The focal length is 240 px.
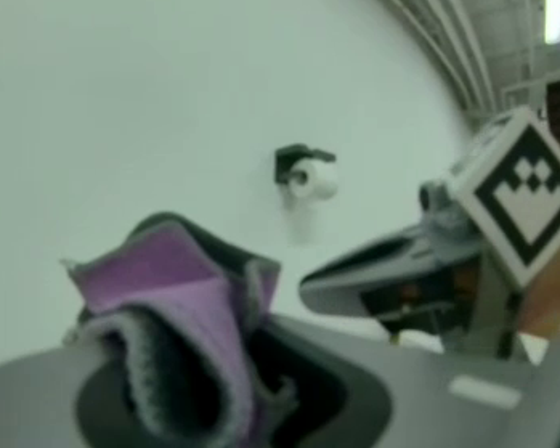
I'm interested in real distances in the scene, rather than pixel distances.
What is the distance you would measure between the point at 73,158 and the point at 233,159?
36.2cm

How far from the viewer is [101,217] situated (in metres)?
0.38

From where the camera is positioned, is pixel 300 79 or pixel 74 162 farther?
pixel 300 79

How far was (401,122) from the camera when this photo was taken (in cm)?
129.1

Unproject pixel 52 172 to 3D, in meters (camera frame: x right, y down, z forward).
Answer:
(-0.406, -0.085, 0.308)

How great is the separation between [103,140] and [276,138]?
0.45 m

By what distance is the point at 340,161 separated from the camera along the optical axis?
0.87 m

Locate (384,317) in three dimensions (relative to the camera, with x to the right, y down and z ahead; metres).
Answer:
(0.072, 0.063, 0.163)

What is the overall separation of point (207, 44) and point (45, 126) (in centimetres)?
44.1

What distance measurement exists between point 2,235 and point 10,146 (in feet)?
0.54

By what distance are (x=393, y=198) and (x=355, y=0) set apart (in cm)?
112.3

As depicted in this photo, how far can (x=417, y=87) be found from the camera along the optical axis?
157.5 centimetres

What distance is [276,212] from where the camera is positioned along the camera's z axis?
0.67 m

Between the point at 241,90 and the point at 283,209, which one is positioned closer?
the point at 241,90

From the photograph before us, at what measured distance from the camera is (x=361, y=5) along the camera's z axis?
110.0 centimetres

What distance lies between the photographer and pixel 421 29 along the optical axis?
5.186ft

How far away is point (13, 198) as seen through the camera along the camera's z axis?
10.36 inches

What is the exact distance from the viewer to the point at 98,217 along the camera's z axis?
37.4 centimetres

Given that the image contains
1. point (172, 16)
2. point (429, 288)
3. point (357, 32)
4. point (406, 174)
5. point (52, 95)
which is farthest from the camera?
point (406, 174)

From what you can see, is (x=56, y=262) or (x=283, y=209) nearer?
(x=56, y=262)

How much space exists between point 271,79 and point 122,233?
0.59m

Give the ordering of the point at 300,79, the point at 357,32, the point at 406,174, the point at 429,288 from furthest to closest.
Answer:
the point at 406,174 > the point at 357,32 > the point at 300,79 > the point at 429,288

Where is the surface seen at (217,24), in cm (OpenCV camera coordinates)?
(-14.7, -54.4, 51.5)
